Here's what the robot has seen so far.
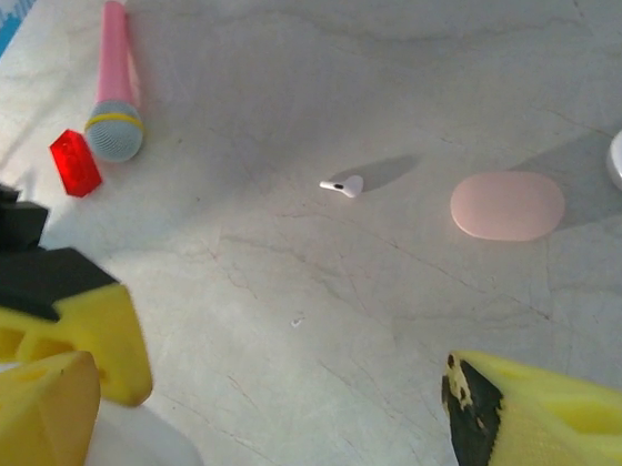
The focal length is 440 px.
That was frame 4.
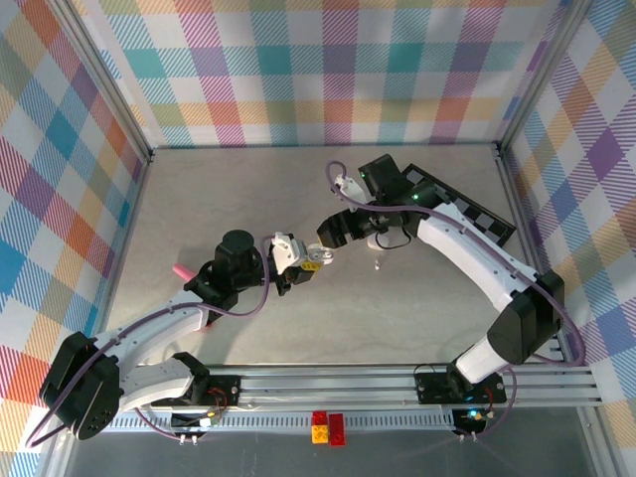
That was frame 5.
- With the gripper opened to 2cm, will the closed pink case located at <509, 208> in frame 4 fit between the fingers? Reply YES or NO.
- NO
